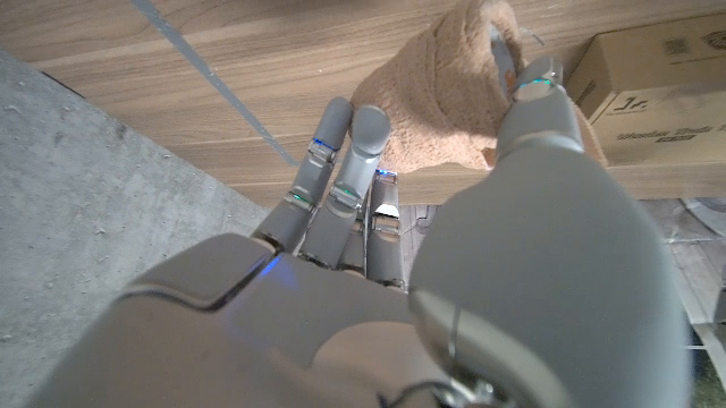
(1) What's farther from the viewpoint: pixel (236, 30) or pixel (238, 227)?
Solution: That's pixel (238, 227).
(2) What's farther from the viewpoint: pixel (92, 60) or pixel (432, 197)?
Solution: That's pixel (432, 197).
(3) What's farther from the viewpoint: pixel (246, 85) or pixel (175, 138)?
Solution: That's pixel (175, 138).
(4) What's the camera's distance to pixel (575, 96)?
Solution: Close to 281mm.
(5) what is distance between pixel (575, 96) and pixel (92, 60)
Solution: Estimated: 569mm.
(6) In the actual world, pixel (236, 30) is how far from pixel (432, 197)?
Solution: They're about 517mm apart.
